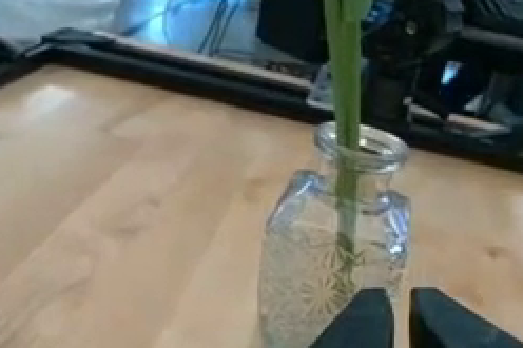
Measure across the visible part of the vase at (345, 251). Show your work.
Physical span ≈ 6.7 cm
Endpoints: (265, 242), (405, 259)
Span in pixels = sqrt((405 - 265)^2 + (259 - 242)^2) = 141 px
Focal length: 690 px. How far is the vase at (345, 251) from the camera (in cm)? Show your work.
Depth = focal length * physical span / span in pixels = 690 * 6.7 / 141 = 32.8 cm
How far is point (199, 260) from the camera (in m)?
0.446
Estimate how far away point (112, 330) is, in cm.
36.3
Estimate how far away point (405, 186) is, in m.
0.646
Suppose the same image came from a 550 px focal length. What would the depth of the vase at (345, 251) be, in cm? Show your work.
Depth = focal length * physical span / span in pixels = 550 * 6.7 / 141 = 26.1 cm
